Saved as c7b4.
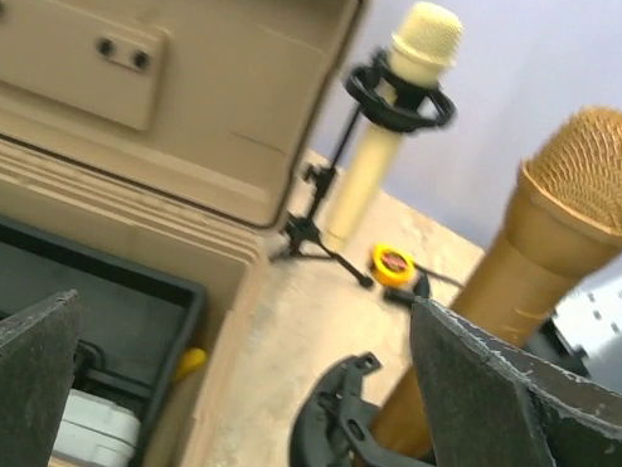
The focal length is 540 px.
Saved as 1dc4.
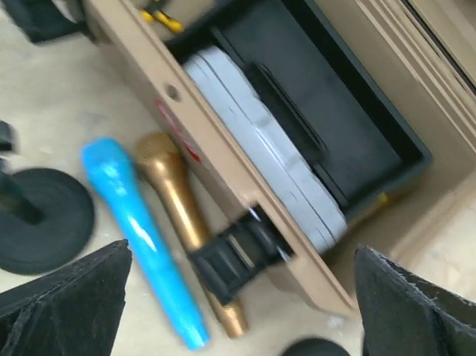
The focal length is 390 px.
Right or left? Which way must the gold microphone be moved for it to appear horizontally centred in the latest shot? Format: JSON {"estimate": "right"}
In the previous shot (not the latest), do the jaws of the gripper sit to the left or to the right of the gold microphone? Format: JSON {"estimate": "left"}
